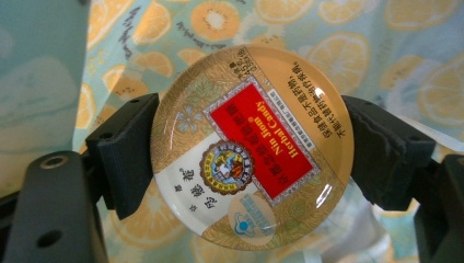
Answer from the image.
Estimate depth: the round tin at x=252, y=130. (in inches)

2.9

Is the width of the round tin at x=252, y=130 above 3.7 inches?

No.

